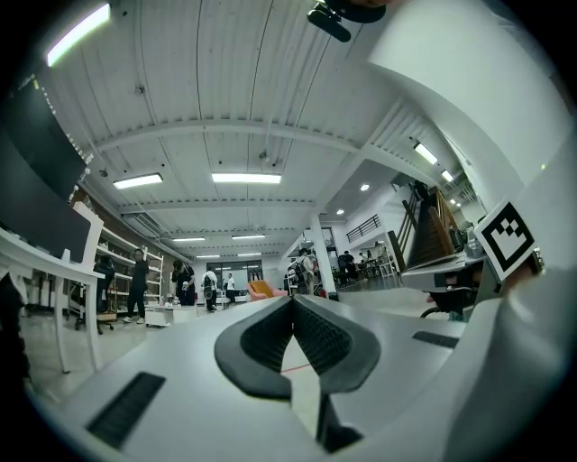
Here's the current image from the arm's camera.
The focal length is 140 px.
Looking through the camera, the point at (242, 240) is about 4.93m away.
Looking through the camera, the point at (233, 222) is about 4.23m away.
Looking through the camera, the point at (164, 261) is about 3.39m away.
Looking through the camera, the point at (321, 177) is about 3.06m away.
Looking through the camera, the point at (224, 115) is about 1.50m away.
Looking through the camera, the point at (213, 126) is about 1.44m away.
